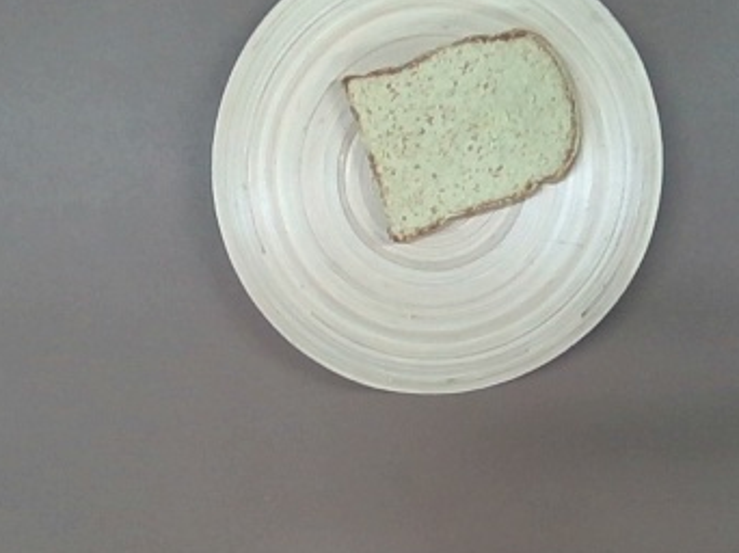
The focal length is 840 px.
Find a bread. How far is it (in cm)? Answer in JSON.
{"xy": [463, 128], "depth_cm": 56.4}
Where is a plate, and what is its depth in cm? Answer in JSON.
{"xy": [325, 245], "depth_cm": 60.2}
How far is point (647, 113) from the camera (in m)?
0.545
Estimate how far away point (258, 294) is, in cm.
59.3
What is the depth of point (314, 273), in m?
0.602
